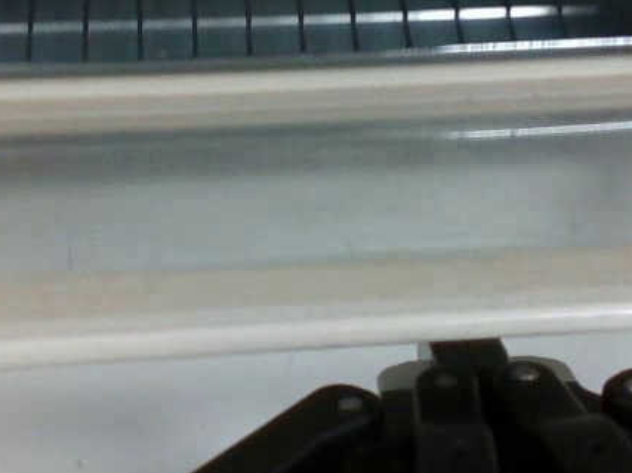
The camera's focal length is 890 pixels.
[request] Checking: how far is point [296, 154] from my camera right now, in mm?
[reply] approx. 365 mm
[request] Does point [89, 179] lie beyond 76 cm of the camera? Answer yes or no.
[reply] no
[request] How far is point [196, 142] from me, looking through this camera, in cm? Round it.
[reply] approx. 37 cm
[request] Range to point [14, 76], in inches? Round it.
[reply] approx. 15 in
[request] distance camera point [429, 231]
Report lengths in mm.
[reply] approx. 349 mm
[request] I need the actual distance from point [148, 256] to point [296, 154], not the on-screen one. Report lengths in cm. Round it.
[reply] approx. 7 cm
